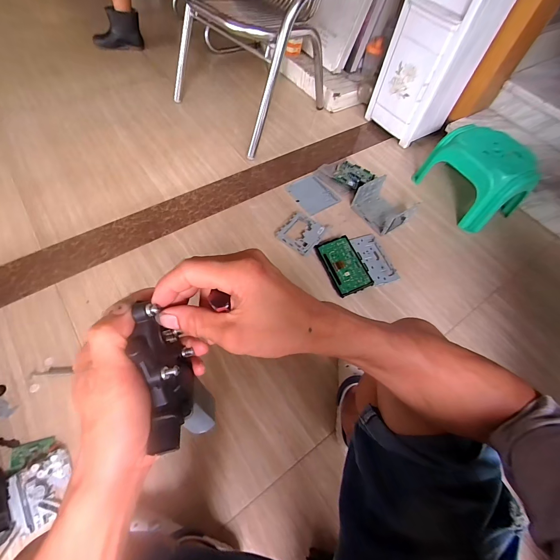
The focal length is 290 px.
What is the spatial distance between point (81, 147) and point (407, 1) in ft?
4.172

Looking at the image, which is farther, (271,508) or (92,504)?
(271,508)

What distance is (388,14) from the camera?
1.202 meters

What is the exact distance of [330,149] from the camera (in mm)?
1221

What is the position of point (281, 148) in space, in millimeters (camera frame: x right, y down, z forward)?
(6, -556, 1245)

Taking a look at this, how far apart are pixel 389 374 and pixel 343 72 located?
1.550m

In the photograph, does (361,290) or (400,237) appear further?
(400,237)

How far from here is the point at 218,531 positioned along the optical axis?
0.626m

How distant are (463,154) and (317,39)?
2.180 ft

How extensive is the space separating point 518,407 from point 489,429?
3.2 cm

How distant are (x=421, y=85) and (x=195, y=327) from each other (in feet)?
4.096

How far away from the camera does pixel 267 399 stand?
770mm

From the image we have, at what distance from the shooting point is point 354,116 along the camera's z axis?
134.7cm

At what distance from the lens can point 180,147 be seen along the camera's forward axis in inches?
47.39

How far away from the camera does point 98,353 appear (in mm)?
198

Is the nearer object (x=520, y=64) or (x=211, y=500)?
(x=211, y=500)

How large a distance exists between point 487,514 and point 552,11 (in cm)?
140.3

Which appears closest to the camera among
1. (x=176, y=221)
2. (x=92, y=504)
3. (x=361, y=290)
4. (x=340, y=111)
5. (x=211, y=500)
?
(x=92, y=504)

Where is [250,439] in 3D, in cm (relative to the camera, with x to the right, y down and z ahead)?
(-7.2, 38.7, 71.6)

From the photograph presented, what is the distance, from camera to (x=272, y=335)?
220 mm

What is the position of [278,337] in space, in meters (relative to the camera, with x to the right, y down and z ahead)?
(-0.001, 0.043, 0.222)

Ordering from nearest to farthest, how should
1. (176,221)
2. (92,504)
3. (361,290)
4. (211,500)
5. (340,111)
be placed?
(92,504), (211,500), (361,290), (176,221), (340,111)

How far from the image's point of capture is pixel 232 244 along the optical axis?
1.005 metres
